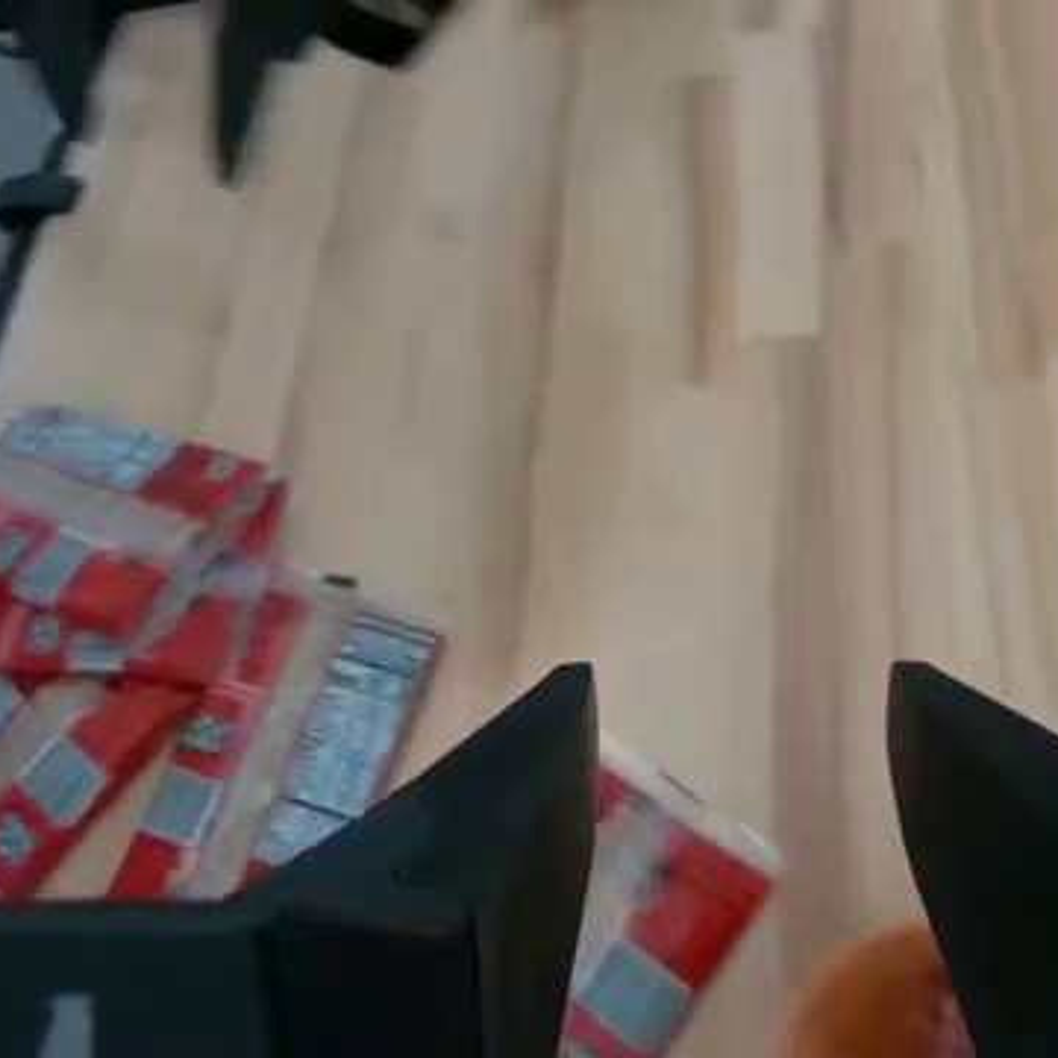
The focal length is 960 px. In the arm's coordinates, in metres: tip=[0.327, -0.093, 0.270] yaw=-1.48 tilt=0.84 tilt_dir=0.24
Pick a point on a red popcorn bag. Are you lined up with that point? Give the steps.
Red popcorn bag: pixel (77, 768)
Spot straight below the gripper: (816, 921)
Gap right in the picture ≈ -0.312 m
Gap up in the picture ≈ 0.065 m
Picture right, in the arm's axes = (cos(yaw), sin(yaw)) = (cos(-1.48), sin(-1.48)) = (0.091, -0.996)
Picture up, in the arm's axes = (-sin(yaw), cos(yaw)) = (0.996, 0.091)
Move = gap right × picture right + gap up × picture up = -0.312 × (0.091, -0.996) + 0.065 × (0.996, 0.091) = (0.036, 0.317) m
Goal = tip + move = (0.327, -0.093) + (0.036, 0.317) = (0.363, 0.224) m
Length of the move = √(0.036² + 0.317²) = 0.319 m
Lined up (within 0.02 m)? 0.319 ≥ 0.02, so no
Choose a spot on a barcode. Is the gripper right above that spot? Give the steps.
Barcode: pixel (183, 803)
Spot straight below the gripper: (816, 921)
Gap right in the picture ≈ -0.258 m
Gap up in the picture ≈ 0.049 m
Picture right, in the arm's axes = (cos(yaw), sin(yaw)) = (cos(-1.48), sin(-1.48)) = (0.091, -0.996)
Picture up, in the arm's axes = (-sin(yaw), cos(yaw)) = (0.996, 0.091)
Move = gap right × picture right + gap up × picture up = -0.258 × (0.091, -0.996) + 0.049 × (0.996, 0.091) = (0.025, 0.261) m
Goal = tip + move = (0.327, -0.093) + (0.025, 0.261) = (0.352, 0.168) m
Length of the move = √(0.025² + 0.261²) = 0.262 m
Lined up (within 0.02 m)? 0.262 ≥ 0.02, so no
